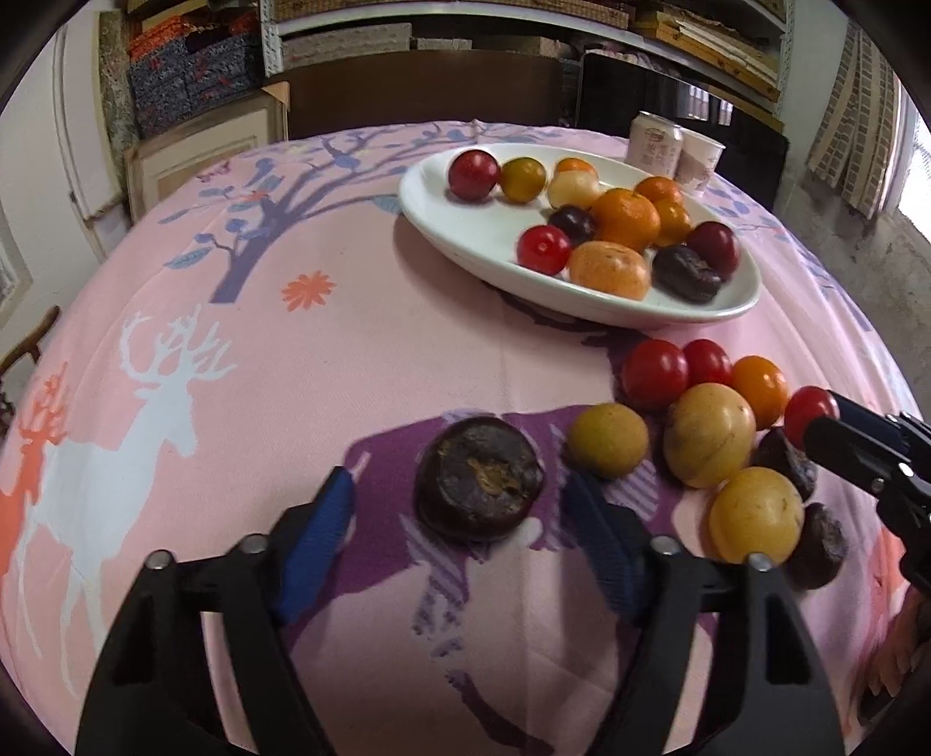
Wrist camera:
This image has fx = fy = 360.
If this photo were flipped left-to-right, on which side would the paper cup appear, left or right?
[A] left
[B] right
A
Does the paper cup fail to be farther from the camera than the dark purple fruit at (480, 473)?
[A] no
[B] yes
A
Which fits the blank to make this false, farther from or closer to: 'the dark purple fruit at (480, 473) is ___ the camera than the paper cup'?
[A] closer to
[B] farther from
B
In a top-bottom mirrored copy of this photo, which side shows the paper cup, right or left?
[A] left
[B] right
B
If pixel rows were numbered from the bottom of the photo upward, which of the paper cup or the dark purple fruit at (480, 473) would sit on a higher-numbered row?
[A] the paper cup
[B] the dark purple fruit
A
